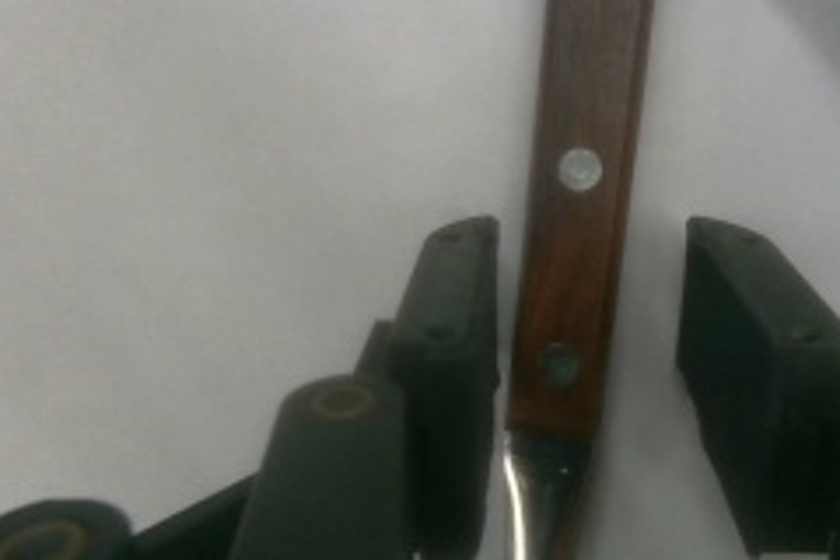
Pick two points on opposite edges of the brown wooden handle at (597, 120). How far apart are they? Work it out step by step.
True size ≈ 1.3 cm
Edge pixels: (536, 114), (634, 124)
Size in the image = √((634 − 536)² + (124 − 114)²) = 99 px
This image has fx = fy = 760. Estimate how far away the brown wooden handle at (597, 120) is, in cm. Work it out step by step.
Depth = focal length × true size ÷ size in the image = 760 × 1.3 ÷ 99 = 10.0 cm
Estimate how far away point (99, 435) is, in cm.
12.1
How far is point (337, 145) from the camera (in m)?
0.12
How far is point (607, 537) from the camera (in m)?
0.11
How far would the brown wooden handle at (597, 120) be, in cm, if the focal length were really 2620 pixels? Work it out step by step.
Depth = focal length × true size ÷ size in the image = 2620 × 1.3 ÷ 99 = 34.4 cm
